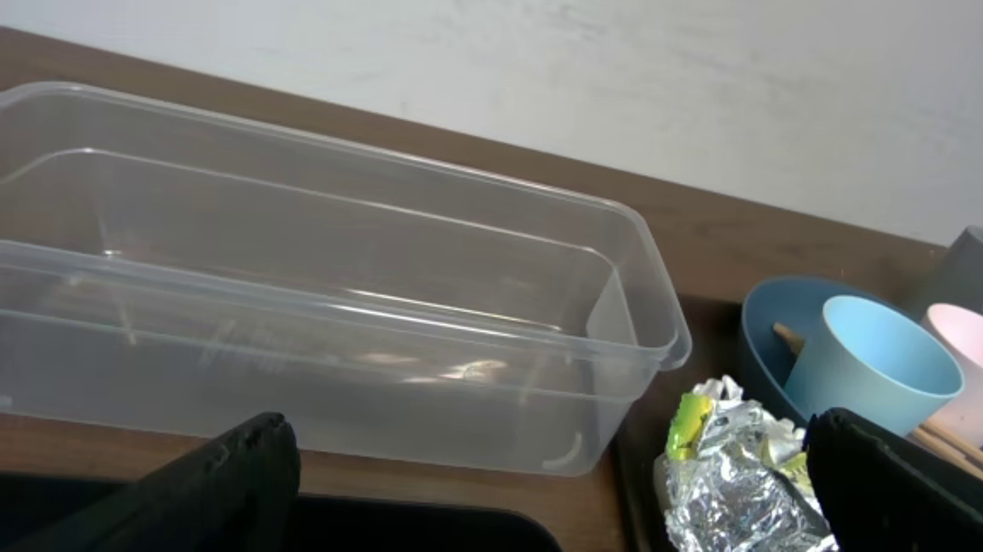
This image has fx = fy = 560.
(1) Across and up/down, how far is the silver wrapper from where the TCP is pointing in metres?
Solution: 0.084 to the right, 0.133 down
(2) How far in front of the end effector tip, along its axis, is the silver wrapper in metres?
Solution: 0.093
